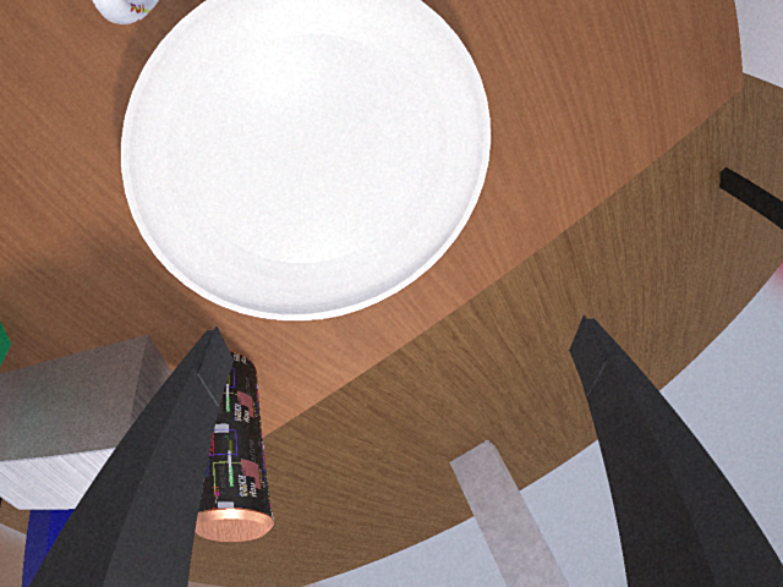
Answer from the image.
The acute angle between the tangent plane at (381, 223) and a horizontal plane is 0 deg.
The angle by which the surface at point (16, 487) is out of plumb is 90 deg.
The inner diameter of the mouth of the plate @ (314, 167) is 196 mm.
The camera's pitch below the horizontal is 49 deg.
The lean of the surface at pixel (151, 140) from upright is 58 deg.
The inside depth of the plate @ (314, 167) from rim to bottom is 19 mm.
